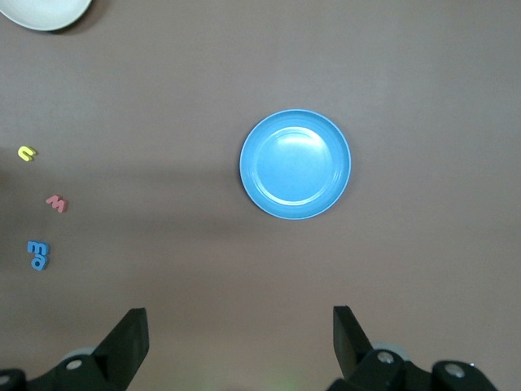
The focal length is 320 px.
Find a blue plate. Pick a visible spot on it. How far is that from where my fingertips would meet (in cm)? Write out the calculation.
Where the fingertips would meet: at (241, 311), depth ≈ 16.4 cm
Blue plate: at (295, 156), depth ≈ 57.4 cm
Ahead = object depth - fingertip depth = 57.4 - 16.4 = 41.0 cm
Right of the fingertips ≈ 7.2 cm
Down from the fingertips ≈ -13.2 cm
Distance = √(ahead² + right² + down²) = √(41.0² + 7.2² + (-13.2)²) = 43.7 cm
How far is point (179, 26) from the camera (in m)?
0.541
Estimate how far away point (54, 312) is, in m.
0.657
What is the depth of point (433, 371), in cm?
9.9
